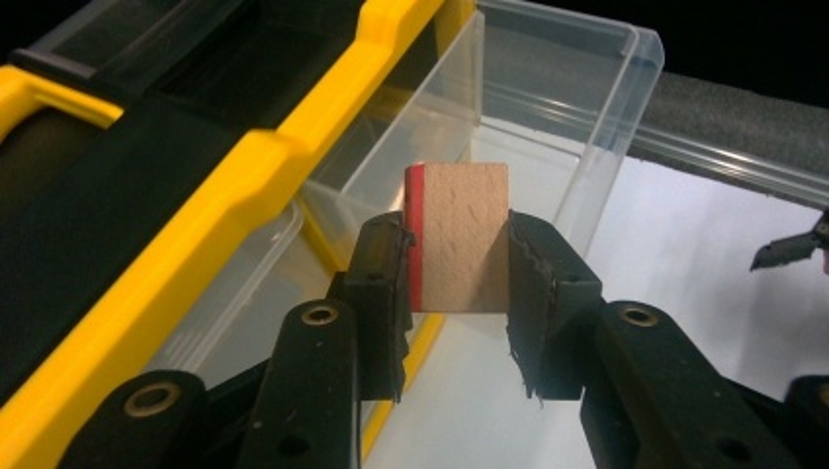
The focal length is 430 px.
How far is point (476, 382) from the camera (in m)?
0.39
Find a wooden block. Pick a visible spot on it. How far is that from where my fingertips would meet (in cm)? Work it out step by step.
Where the fingertips would meet: at (450, 262), depth ≈ 11.4 cm
Wooden block: at (456, 210), depth ≈ 9.0 cm
Ahead = object depth − fingertip depth = 9.0 − 11.4 = -2.4 cm
Right of the fingertips ≈ -0.1 cm
Down from the fingertips ≈ -1.3 cm
Distance = √(ahead² + right² + down²) = √((-2.4)² + (-0.1)² + (-1.3)²) = 2.7 cm
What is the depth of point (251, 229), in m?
0.14
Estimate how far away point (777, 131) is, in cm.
113.7
